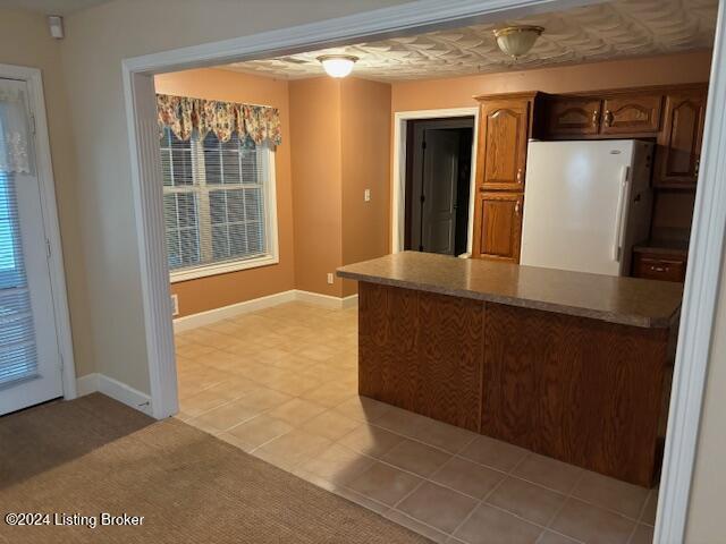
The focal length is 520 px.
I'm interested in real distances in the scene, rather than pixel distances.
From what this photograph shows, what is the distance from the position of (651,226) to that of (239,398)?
3627 mm

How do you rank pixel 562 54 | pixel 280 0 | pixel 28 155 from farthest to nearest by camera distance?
pixel 562 54, pixel 28 155, pixel 280 0

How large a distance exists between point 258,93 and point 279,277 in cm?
191

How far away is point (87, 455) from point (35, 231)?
4.53ft

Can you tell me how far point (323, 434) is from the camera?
299cm

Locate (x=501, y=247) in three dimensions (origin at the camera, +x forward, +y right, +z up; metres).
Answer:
(4.70, 1.26, 0.22)

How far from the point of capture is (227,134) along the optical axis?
4785mm

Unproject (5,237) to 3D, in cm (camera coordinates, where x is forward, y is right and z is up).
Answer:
(302, -208, 20)

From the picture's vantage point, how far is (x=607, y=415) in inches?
101

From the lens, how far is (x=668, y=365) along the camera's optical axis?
2.49 meters

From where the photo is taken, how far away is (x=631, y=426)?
2494 millimetres

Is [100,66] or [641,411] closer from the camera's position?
[641,411]

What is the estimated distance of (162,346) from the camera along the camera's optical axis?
312cm

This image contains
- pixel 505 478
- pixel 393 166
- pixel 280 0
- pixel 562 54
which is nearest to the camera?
pixel 280 0

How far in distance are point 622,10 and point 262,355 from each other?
11.2ft

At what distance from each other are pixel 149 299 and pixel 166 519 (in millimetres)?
1263

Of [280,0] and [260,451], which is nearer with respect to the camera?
[280,0]

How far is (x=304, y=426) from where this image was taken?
3.07 metres

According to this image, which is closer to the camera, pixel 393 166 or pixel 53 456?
pixel 53 456

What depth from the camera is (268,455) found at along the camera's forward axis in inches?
109

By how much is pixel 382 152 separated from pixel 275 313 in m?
2.09

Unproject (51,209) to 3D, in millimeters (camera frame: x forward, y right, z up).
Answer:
(3189, -1917, 388)

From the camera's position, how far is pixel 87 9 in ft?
9.70
